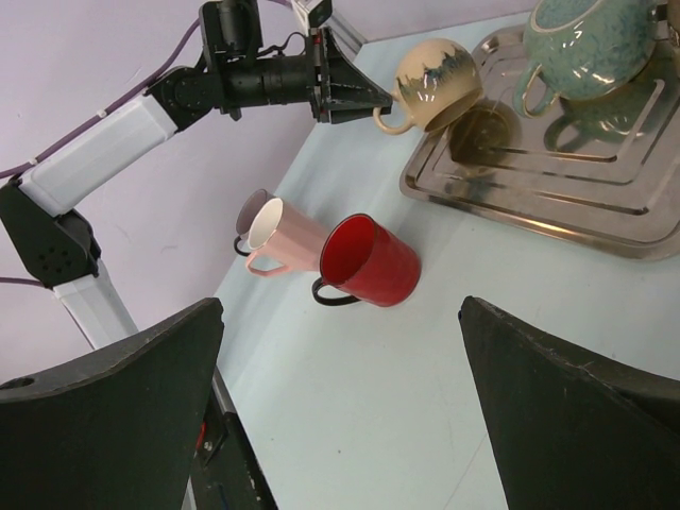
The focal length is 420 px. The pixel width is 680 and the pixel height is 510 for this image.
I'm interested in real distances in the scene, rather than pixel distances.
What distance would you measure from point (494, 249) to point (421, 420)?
7.35 inches

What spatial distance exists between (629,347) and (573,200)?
0.14 meters

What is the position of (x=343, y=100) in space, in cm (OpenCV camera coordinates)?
(-0.1, -19.0, 50.0)

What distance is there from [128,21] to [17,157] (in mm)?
312

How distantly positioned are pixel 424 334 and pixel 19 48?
0.79 metres

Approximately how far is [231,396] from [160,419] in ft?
2.08

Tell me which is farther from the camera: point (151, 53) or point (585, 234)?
point (151, 53)

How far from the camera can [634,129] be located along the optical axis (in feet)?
1.22

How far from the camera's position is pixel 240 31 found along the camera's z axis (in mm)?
471

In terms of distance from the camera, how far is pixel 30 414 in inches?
2.31

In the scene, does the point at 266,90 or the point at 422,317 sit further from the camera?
the point at 266,90

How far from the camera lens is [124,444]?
0.08 metres

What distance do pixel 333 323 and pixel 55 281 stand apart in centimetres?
34.9

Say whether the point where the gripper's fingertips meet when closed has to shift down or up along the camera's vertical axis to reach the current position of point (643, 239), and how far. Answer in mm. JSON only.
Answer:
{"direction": "up", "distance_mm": 31}

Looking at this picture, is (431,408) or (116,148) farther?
(116,148)

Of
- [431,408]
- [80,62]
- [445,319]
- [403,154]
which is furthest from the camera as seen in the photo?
[80,62]

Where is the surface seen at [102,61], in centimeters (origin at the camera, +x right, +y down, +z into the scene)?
(-43.4, -35.2, 73.7)

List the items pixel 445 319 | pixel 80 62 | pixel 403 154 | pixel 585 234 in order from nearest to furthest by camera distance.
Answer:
pixel 585 234
pixel 445 319
pixel 403 154
pixel 80 62

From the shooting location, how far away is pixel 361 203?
643mm

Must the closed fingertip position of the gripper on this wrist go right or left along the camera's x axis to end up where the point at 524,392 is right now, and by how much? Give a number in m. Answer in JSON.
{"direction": "right", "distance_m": 0.043}

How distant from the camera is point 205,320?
0.425ft

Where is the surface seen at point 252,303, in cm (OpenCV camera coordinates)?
(-17.2, 8.5, 77.3)

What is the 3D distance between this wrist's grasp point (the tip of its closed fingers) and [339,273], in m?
0.35

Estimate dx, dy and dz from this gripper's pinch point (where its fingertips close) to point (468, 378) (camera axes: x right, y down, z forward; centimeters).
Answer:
(11.6, 9.6, 23.7)

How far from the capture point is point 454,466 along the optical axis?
36.1 cm

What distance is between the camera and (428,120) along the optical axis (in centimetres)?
50.4

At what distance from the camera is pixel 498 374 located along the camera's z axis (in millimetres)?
113
